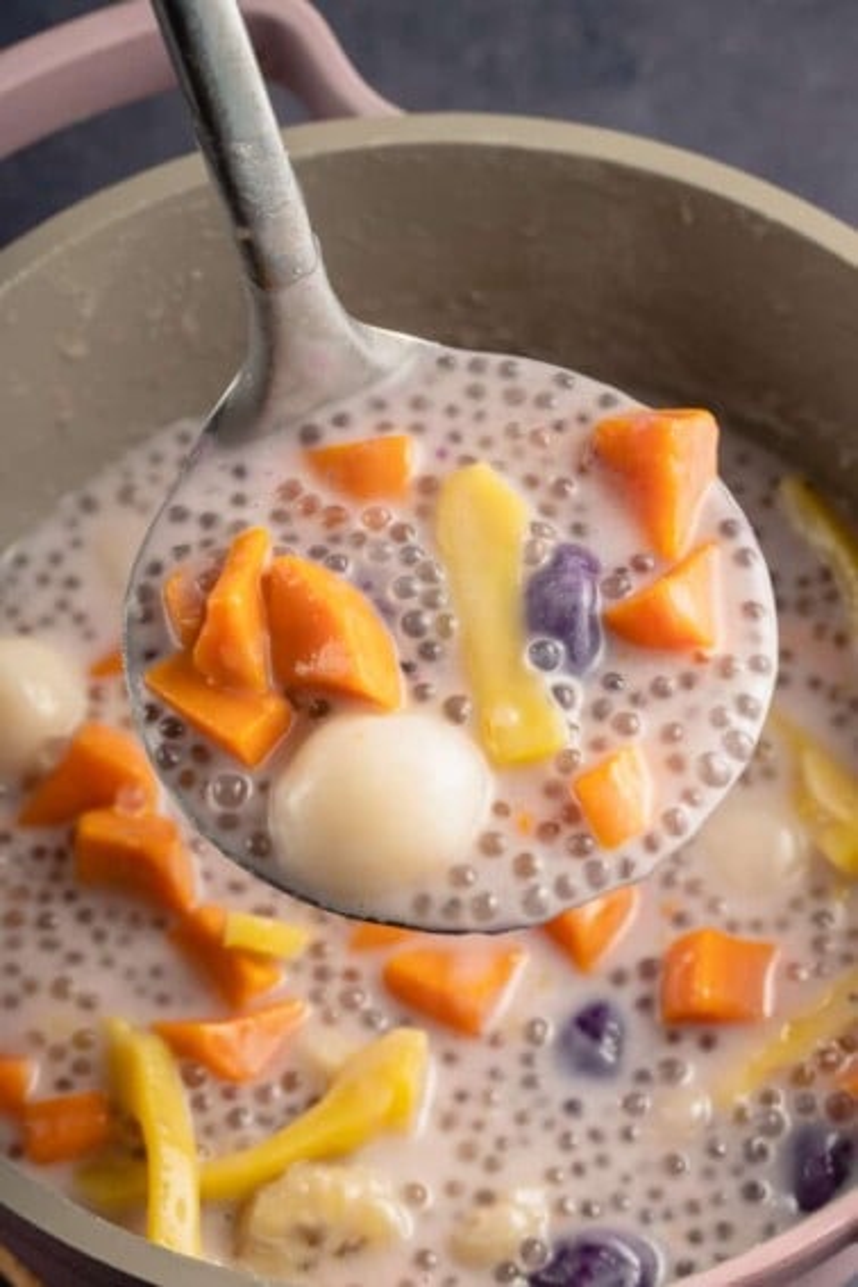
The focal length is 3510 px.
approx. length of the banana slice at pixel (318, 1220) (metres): 0.024
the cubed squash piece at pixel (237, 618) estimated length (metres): 0.022
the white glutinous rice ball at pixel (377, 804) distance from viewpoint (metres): 0.479
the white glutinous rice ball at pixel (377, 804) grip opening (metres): 0.031
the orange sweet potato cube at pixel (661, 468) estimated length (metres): 0.021
